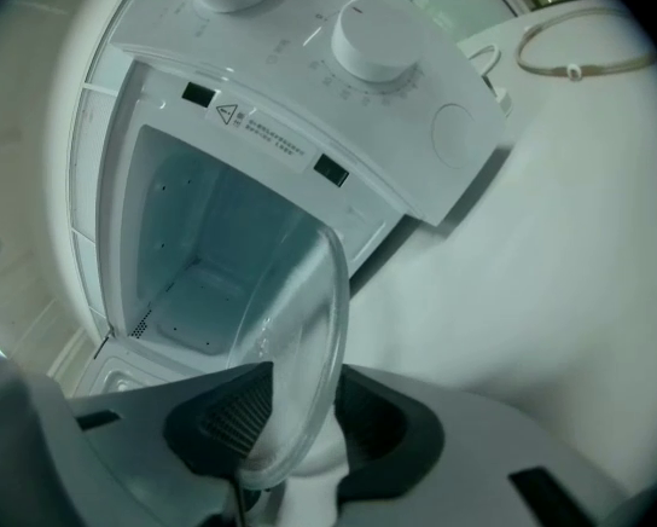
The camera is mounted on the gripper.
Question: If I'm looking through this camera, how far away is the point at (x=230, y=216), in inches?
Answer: 13.5 inches

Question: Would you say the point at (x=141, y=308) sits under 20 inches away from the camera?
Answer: Yes

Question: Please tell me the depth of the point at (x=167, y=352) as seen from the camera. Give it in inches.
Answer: 7.7 inches

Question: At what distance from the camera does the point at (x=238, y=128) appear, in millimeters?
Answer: 100 millimeters

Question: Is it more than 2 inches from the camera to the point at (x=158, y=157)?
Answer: Yes

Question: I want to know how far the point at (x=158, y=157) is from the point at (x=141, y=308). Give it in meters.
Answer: 0.238 meters

